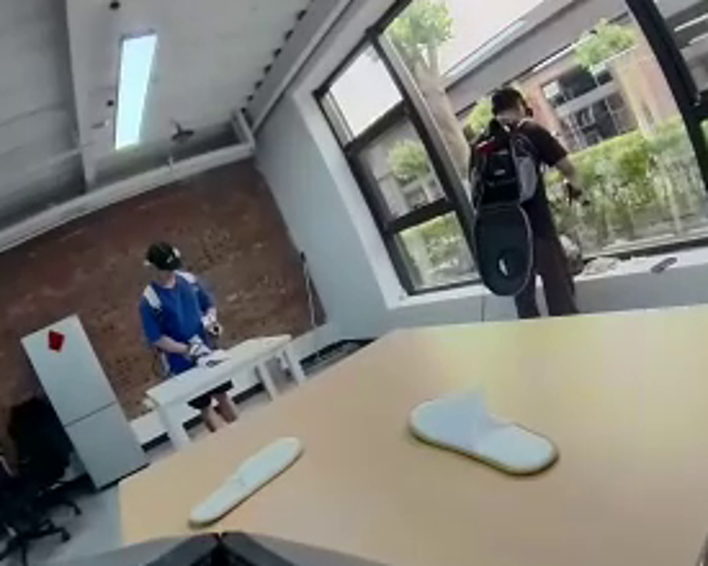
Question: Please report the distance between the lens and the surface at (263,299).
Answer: 4.03 m

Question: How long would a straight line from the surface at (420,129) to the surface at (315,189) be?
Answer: 1.21 m

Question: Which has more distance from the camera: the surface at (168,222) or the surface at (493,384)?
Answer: the surface at (168,222)

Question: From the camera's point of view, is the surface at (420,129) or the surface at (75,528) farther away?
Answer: the surface at (420,129)

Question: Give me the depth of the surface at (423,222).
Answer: 3.35 m

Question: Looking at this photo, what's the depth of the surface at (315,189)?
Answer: 3.75 m

